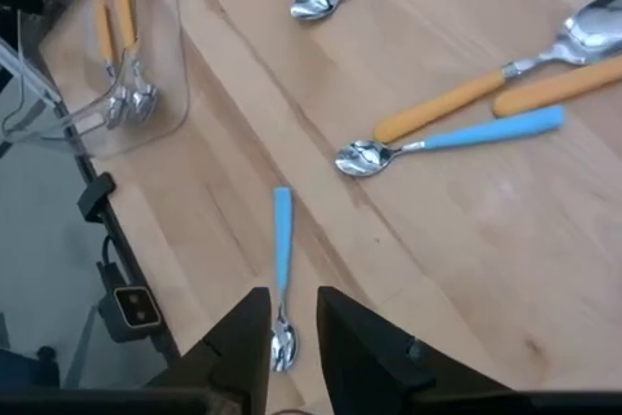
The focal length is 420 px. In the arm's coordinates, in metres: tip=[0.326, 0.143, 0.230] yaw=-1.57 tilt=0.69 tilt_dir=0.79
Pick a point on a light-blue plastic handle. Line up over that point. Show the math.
Light-blue plastic handle: pixel (526, 124)
Where the gripper would land: (427, 286)
Error right in the picture ≈ 0.070 m
Error up in the picture ≈ 0.112 m
Picture right, in the arm's axes = (cos(yaw), sin(yaw)) = (cos(-1.57), sin(-1.57)) = (0.001, -1.000)
Picture up, in the arm's axes = (-sin(yaw), cos(yaw)) = (1.000, 0.001)
Move = error right × picture right + error up × picture up = 0.070 × (0.001, -1.000) + 0.112 × (1.000, 0.001) = (0.112, -0.070) m
New position = tip + move = (0.326, 0.143) + (0.112, -0.070) = (0.438, 0.073) m
Distance to move = √(0.112² + (-0.070)²) = 0.132 m
Lined up to begin with (within 0.02 m)? 0.132 ≥ 0.02, so no
